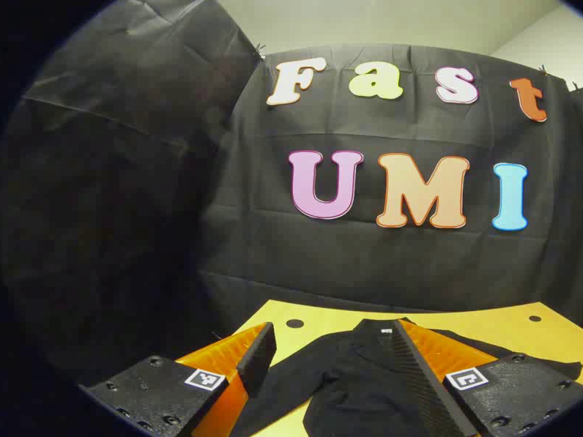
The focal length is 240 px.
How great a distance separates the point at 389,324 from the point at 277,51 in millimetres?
1503

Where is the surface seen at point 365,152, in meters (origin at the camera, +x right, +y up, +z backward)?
(0.265, 0.279, -0.794)

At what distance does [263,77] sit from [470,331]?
1.475 m

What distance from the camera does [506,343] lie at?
330mm

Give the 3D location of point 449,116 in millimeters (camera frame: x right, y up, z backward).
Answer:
(588, 458, -658)

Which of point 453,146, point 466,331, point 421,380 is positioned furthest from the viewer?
point 453,146

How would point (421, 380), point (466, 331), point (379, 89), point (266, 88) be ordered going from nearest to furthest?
1. point (421, 380)
2. point (466, 331)
3. point (379, 89)
4. point (266, 88)

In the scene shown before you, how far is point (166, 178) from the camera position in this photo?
69.0 cm

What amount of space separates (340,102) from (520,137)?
78.2 cm

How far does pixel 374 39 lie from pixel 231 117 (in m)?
0.881

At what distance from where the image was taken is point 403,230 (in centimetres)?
74.4

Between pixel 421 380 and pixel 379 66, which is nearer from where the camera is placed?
pixel 421 380

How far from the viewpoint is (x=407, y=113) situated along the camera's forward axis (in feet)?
2.379

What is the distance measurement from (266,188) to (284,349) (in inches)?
27.15

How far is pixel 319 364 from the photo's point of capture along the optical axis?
1.297ft

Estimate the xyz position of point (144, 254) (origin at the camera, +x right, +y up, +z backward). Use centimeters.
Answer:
(-46.4, -12.5, -61.0)

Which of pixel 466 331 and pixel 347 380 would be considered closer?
pixel 347 380

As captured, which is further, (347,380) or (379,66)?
(379,66)

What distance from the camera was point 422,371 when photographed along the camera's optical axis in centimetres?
7.0

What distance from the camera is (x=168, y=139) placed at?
651mm

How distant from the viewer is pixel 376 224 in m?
0.782

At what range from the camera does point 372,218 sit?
786 millimetres

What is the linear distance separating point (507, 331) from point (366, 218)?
2.249ft
